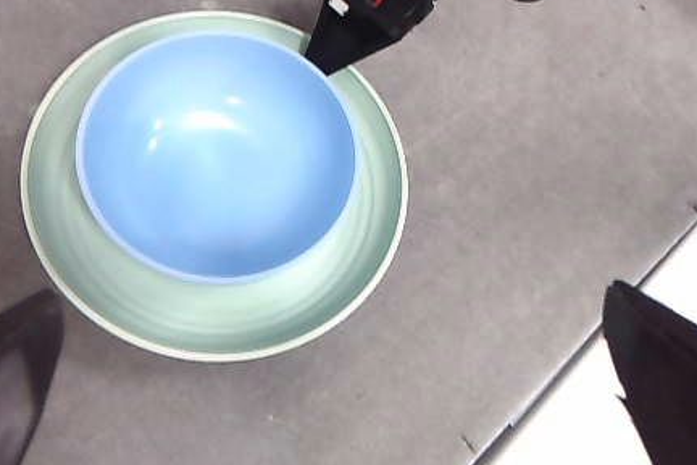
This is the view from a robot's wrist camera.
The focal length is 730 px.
Input: How far would the fingers have to move in a straight line to touch the bowl at (218, 152), in m? A rough figure will do.
Output: Around 0.29m
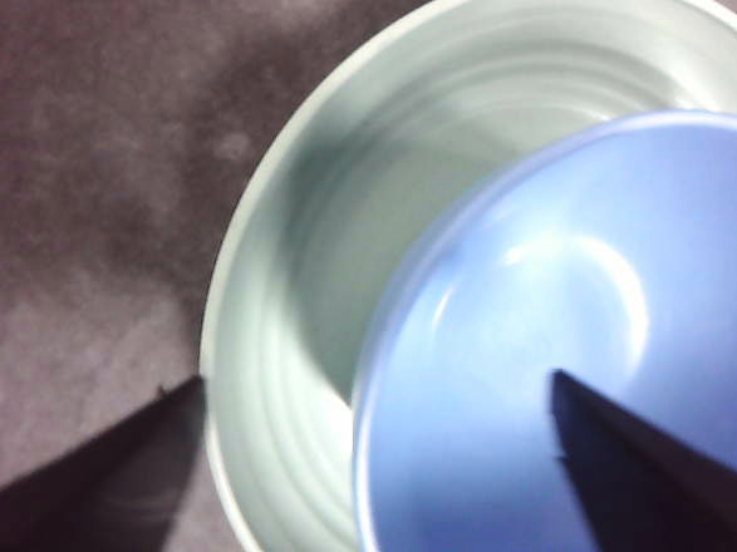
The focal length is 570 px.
Input: How far would the fingers have to move in a straight line to touch the bowl at (520, 59), in m? A rough figure will do.
Output: Around 0.10m
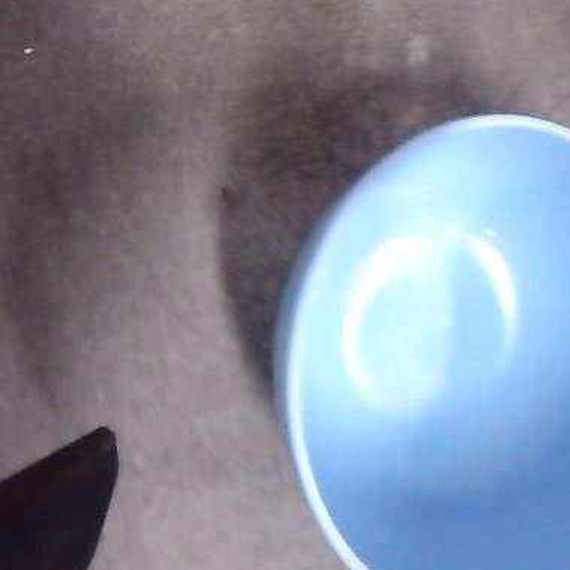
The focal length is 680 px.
Input: How far would the fingers have to move in a straight line to touch the bowl at (479, 327), in m? A rough figure will do.
Output: Around 0.13m
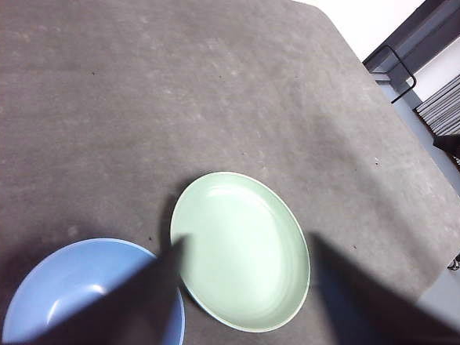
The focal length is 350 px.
Input: How far would the fingers have to move in a straight line to touch the plate at (85, 270), in m? A rough figure will do.
Output: Around 0.26m
